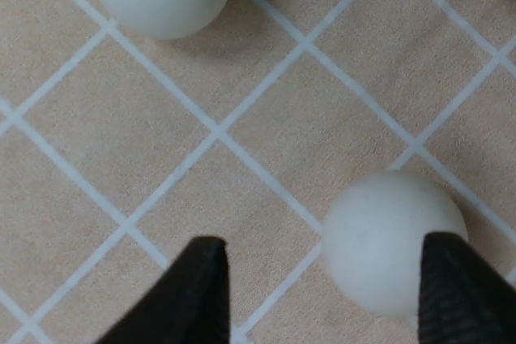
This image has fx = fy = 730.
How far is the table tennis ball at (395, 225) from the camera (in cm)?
19.5
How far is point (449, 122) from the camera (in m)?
0.23
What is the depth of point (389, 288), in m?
0.19
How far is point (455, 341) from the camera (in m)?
0.10
